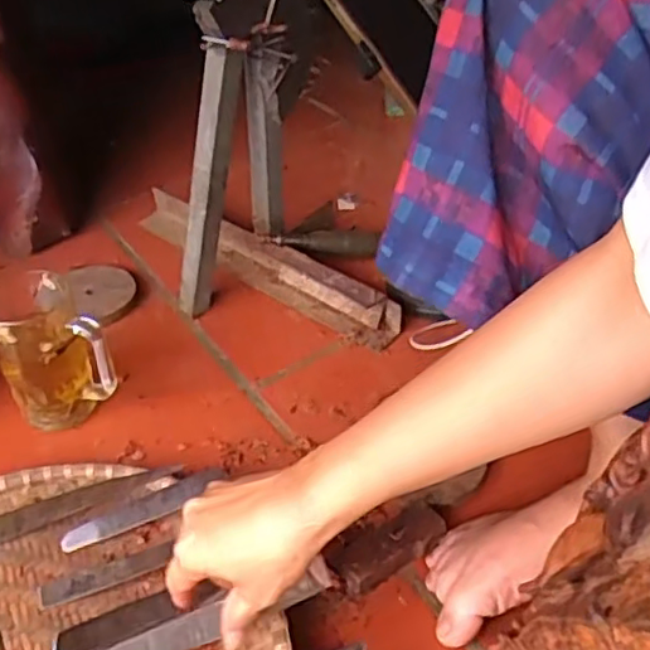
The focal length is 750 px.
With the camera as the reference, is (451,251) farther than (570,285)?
Yes

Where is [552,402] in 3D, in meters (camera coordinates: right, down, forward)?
(0.115, 0.039, 0.395)

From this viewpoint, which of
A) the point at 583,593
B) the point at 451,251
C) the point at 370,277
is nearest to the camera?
the point at 583,593

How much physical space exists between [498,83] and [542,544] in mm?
287

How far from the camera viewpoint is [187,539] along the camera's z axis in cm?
44.1

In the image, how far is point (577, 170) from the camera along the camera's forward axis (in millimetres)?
412

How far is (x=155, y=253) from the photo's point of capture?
85.2 cm

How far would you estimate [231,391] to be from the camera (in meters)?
0.695

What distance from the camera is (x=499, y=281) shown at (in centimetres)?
45.2

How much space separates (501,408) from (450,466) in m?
0.043

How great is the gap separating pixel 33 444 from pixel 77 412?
46mm

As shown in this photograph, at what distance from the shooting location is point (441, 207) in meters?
0.442

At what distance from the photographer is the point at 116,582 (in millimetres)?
543

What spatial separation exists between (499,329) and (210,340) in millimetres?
393

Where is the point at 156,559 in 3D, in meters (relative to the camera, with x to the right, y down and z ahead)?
(-0.122, 0.170, 0.554)

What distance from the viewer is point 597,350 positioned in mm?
382

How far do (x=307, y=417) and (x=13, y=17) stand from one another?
2.156 feet

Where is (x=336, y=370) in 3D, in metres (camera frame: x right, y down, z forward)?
(0.010, 0.042, 0.704)

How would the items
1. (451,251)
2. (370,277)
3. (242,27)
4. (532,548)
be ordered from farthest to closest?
(370,277)
(242,27)
(532,548)
(451,251)

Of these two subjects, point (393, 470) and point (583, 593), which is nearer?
point (583, 593)

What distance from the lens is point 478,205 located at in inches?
17.25

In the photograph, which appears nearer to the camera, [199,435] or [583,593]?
[583,593]

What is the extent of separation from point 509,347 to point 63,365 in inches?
16.23
